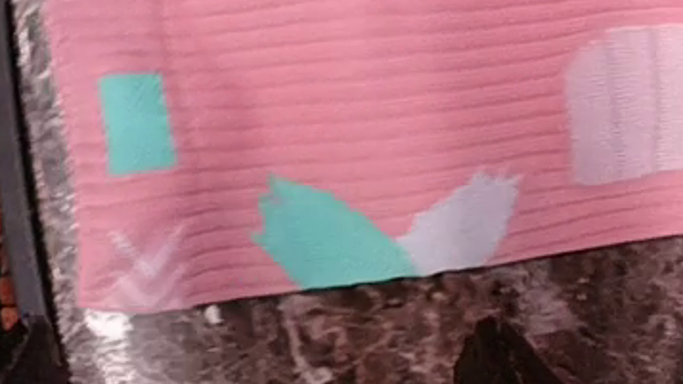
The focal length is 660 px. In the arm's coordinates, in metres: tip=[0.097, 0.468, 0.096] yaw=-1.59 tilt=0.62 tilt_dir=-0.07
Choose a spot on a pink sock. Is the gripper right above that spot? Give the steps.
Pink sock: pixel (339, 113)
Going straight down, the gripper lands at: (255, 256)
Gap right in the image ≈ 0.020 m
Gap up in the image ≈ 0.033 m
Image right, in the arm's axes = (cos(yaw), sin(yaw)) = (cos(-1.59), sin(-1.59)) = (-0.019, -1.000)
Image up, in the arm's axes = (-sin(yaw), cos(yaw)) = (1.000, -0.019)
Move = gap right × image right + gap up × image up = 0.020 × (-0.019, -1.000) + 0.033 × (1.000, -0.019) = (0.033, -0.021) m
New position = tip + move = (0.097, 0.468) + (0.033, -0.021) = (0.130, 0.447) m
Length of the move = √(0.033² + (-0.021)²) = 0.039 m
Lined up (within 0.02 m)? 0.039 ≥ 0.02, so no
